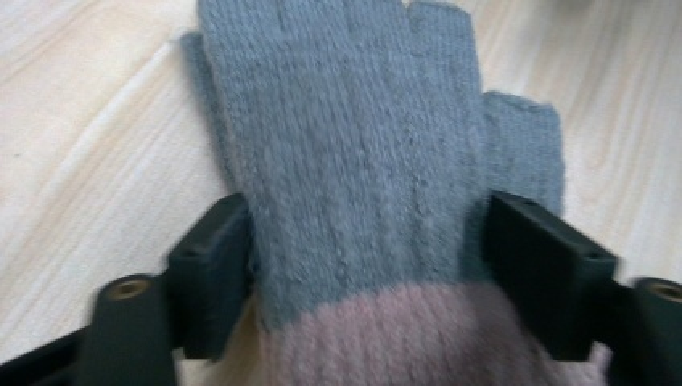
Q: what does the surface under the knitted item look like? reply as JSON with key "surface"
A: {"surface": "light wood grain"}
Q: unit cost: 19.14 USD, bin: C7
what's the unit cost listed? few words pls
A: 19.14 USD
Q: Estimate how far from the lens point 285,18 is. Answer in mm.
A: 98
Q: Which of these two is further from the camera: point 158,124, the spot @ 362,161?
A: point 158,124
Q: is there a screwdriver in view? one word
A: No
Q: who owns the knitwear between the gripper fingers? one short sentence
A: I can't tell who owns it from the photo.
